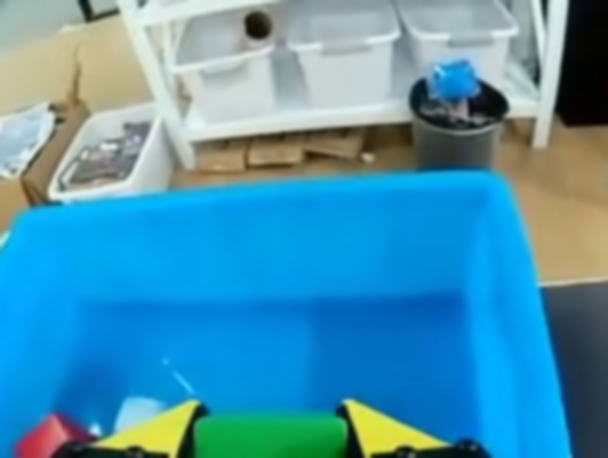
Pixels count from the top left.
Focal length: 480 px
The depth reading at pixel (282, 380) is 0.20m.
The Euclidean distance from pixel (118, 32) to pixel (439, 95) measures 2.19m.
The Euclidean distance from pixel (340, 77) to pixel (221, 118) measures 0.39m.
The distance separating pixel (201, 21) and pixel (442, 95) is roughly 0.77m.
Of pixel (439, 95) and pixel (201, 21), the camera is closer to pixel (439, 95).
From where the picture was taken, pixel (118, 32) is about 2.54m away.
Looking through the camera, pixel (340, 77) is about 1.24m away.
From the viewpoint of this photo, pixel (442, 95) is 1.13m away.
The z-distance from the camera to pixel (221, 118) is 1.39m.
